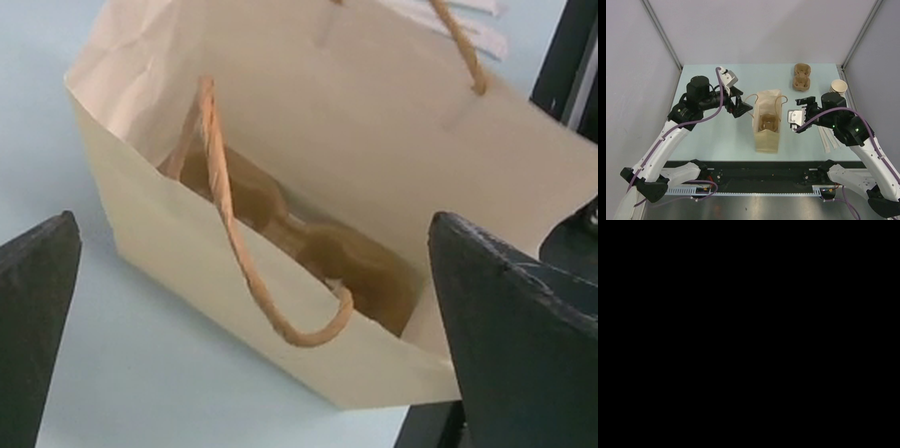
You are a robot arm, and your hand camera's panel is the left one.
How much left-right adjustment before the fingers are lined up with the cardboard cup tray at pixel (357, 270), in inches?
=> right 2.9 in
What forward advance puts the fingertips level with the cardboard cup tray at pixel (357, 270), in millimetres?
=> about 139 mm
